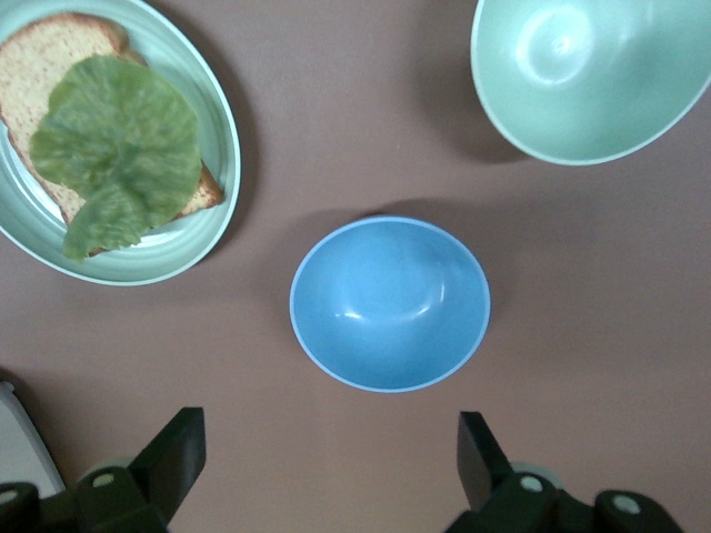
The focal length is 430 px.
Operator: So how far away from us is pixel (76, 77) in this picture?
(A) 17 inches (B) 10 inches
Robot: B
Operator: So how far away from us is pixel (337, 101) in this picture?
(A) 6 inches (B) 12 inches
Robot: B
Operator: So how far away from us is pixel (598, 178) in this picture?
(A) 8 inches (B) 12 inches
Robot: B
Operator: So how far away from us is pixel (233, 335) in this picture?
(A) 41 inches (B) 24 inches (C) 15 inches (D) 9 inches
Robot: C
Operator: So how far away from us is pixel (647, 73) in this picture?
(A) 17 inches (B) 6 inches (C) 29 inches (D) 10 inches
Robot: D
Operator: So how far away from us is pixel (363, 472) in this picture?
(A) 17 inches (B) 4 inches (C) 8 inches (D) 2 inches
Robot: A
